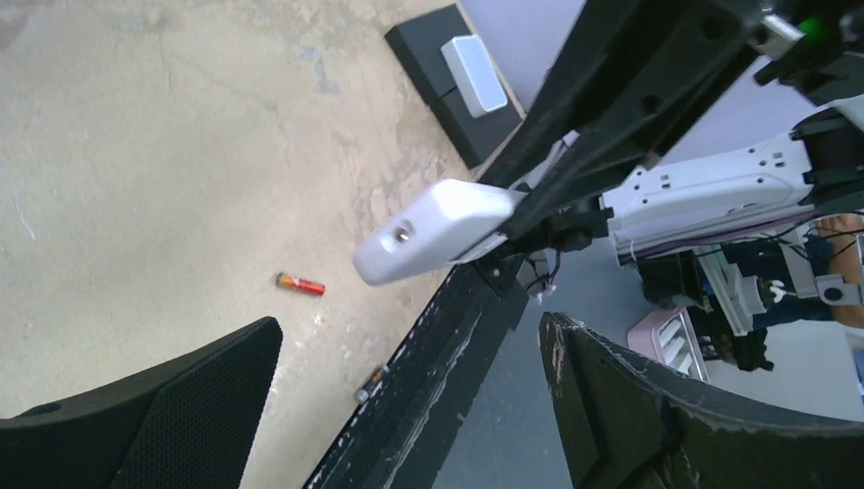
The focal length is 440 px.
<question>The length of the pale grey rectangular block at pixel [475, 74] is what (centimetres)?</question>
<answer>Approx. 10.6 centimetres</answer>
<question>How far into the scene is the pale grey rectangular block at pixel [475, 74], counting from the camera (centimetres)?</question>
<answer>Approx. 58.4 centimetres</answer>
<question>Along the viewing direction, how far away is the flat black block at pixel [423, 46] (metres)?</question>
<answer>Approx. 0.556 metres</answer>
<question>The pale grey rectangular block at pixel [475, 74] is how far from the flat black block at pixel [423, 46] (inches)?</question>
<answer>Approx. 3.1 inches</answer>
